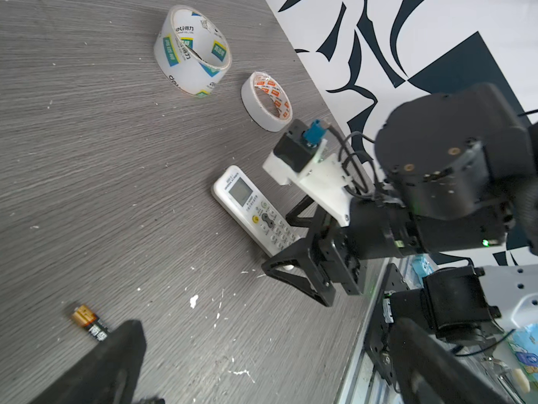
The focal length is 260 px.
Input: If every pixel's x is replaced by image width minus x, does the battery @ 84,316 then sit to the right or left of the remote control?
Output: right
Input: Which direction, left or right, must x grow across the image so that the battery @ 84,316 gets a smaller x than the remote control?
Output: right
Input: If this scene were split into depth-ordered layers for compositing, would the layer for the remote control sit above the layer for the battery @ 84,316?
Output: no
Input: Would the battery @ 84,316 lead if the battery @ 84,316 and the remote control got reeled in toward the camera together?
Output: yes
